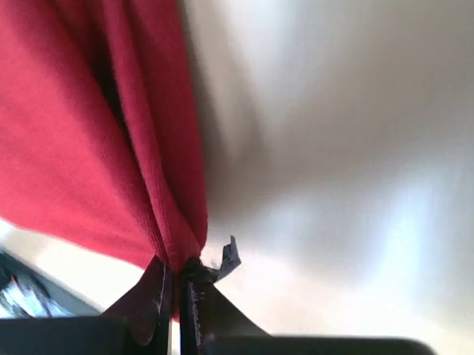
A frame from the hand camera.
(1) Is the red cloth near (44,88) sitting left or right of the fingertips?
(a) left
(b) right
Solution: (a) left
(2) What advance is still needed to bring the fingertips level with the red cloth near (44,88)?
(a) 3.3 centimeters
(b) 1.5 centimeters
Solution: (a) 3.3 centimeters
